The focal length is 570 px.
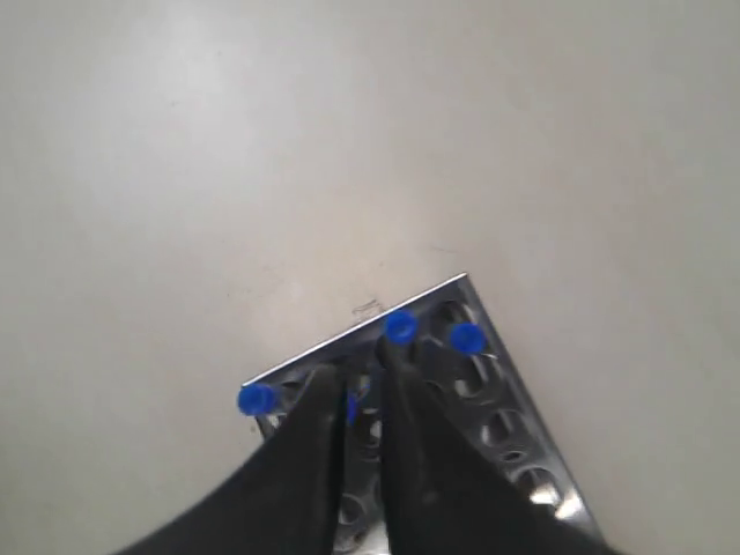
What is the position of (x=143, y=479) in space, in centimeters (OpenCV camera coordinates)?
(-12.5, 12.6, 31.9)

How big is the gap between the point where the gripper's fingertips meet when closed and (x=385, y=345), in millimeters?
124

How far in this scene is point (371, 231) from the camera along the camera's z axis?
13.45 inches

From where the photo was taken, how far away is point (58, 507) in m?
0.317

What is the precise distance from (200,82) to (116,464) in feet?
0.760

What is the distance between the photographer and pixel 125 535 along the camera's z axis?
314 millimetres

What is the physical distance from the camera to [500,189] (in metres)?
0.344

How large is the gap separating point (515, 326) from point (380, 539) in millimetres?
146

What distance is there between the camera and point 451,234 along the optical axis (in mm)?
340

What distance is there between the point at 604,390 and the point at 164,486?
251 mm

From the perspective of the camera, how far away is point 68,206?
349mm

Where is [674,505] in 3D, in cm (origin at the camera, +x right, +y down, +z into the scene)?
(16.7, 13.8, 31.4)

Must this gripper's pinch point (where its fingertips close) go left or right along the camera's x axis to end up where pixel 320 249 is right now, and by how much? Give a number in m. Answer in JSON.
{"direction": "left", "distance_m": 0.028}

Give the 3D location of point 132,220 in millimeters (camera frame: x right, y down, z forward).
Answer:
(-143, -20, 346)

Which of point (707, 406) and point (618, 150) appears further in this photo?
point (618, 150)

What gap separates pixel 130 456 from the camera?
0.322 metres

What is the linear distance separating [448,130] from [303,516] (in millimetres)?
310

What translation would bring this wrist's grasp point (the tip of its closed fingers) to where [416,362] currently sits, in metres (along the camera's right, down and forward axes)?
(0.021, 0.015, 0.123)

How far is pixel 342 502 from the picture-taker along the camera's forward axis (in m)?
0.237

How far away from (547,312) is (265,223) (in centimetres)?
17.5

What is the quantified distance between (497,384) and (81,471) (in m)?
0.238

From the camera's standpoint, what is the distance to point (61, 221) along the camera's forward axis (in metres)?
0.347

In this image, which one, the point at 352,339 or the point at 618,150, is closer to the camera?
the point at 352,339

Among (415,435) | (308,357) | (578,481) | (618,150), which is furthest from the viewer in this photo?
(618,150)

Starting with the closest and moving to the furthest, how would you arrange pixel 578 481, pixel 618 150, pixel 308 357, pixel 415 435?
pixel 415 435 < pixel 308 357 < pixel 578 481 < pixel 618 150

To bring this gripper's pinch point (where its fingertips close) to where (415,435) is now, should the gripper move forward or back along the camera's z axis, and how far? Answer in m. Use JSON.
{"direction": "back", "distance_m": 0.033}
